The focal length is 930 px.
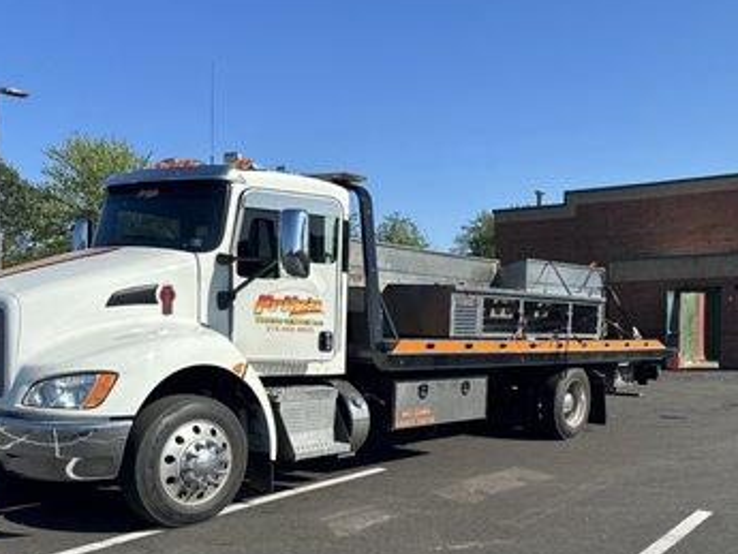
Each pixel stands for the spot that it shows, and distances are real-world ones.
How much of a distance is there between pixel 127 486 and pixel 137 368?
2.65 feet

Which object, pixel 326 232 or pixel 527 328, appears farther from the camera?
pixel 527 328

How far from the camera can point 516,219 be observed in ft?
143

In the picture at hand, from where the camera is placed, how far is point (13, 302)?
661 cm

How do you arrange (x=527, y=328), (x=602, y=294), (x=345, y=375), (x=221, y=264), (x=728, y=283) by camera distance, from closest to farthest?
(x=221, y=264) → (x=345, y=375) → (x=527, y=328) → (x=602, y=294) → (x=728, y=283)

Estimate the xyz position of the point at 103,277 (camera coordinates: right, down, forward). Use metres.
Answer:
(-1.90, 0.00, 6.99)

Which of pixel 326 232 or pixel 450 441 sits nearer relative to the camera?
pixel 326 232

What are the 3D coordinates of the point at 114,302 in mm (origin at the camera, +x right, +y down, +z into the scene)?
(-1822, 186, 6972)

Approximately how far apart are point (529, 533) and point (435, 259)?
179 inches

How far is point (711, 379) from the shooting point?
23226mm

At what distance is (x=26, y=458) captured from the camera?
6.30m

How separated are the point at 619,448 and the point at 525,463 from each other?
1.72 m

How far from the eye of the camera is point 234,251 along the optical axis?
7.53m

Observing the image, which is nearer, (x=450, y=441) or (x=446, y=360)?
(x=446, y=360)

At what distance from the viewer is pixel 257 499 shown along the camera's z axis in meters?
7.68

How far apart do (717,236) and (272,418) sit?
32.6 metres

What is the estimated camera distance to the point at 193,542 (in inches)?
251

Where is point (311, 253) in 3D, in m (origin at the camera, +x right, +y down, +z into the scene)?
(-0.49, -0.20, 8.13)

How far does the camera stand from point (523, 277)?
11256mm

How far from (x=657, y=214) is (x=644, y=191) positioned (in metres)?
1.19

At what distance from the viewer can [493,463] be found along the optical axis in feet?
31.3

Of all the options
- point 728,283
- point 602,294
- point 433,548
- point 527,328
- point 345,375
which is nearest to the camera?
point 433,548

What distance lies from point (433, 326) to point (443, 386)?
25.4 inches
